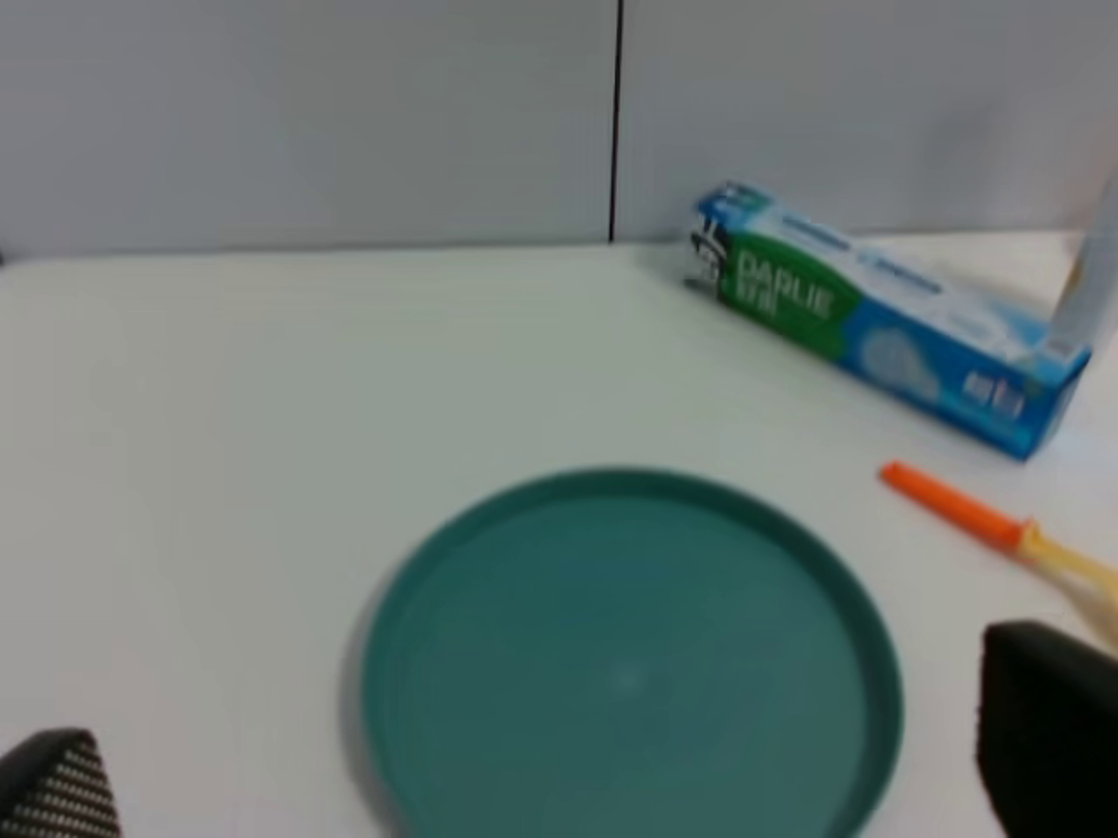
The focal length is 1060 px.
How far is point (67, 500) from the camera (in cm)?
53.5
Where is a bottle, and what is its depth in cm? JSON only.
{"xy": [1092, 281], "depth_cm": 59.0}
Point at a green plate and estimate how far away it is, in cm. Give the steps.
Pixel: (629, 655)
Edges: (364, 653), (895, 653)
Apparent span = 895 - 364 = 531 px
Actual span ≈ 22.8 cm
Distance = focal length · actual span / apparent span = 1060 · 22.8 / 531 = 45.5 cm
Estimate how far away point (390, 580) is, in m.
0.501
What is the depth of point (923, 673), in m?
0.470
